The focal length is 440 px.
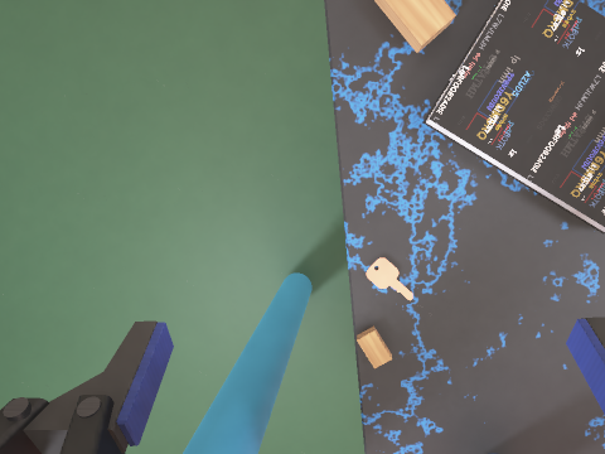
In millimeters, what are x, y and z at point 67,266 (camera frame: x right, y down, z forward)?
(-722, 123, 1399)

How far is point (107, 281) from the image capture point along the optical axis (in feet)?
4.563

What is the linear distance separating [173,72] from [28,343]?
97.7 centimetres

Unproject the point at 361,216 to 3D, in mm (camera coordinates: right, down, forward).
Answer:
(51, -9, 368)

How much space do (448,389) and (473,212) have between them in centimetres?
16.0

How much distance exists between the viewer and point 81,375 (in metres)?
1.453

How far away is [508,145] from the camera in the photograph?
0.312m

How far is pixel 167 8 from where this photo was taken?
124.1 centimetres

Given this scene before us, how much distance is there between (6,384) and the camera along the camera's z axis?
1.489 metres

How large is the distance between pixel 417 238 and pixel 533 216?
3.83 inches

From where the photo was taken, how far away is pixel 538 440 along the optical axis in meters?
0.379

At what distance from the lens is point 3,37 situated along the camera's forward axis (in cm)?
131.0

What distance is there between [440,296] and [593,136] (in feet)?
0.557

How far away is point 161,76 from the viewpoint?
1.272 metres
